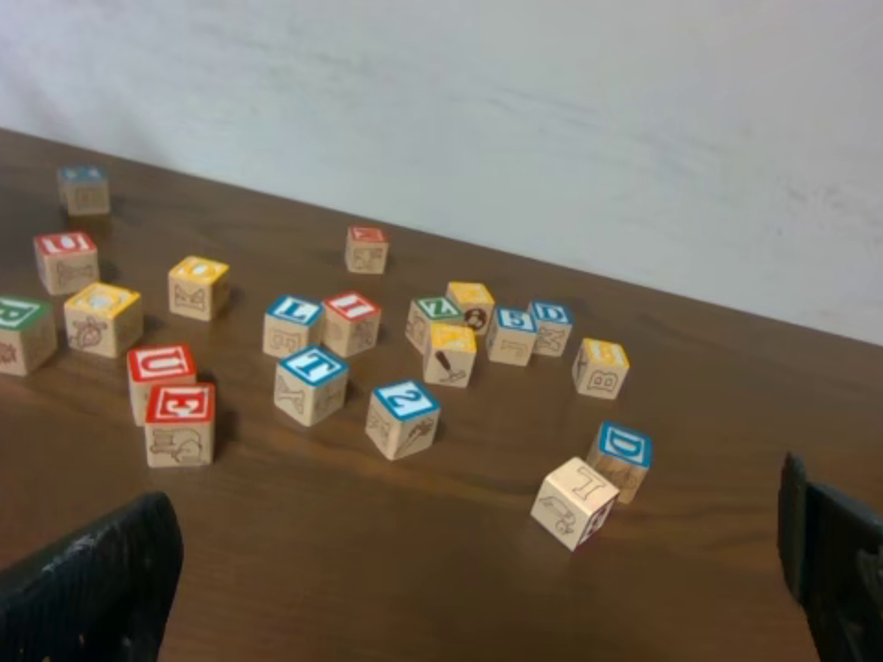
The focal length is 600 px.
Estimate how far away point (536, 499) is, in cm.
33.9
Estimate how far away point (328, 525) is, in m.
0.292
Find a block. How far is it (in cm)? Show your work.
Position in the image: (576, 497)
Edge pixels: (548, 530), (598, 474)
Apparent size = sqrt((598 - 548)^2 + (530 - 474)^2) = 75 px
Actual size ≈ 4.0 cm
Distance = focal length * actual size / apparent size = 600 * 4.0 / 75 = 32.0 cm
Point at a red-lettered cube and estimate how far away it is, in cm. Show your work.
Position in the image: (179, 414)
Edge pixels: (181, 387), (181, 466)
Apparent size = 466 - 387 = 79 px
Actual size ≈ 4.0 cm
Distance = focal length * actual size / apparent size = 600 * 4.0 / 79 = 30.4 cm
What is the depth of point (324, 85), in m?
0.559
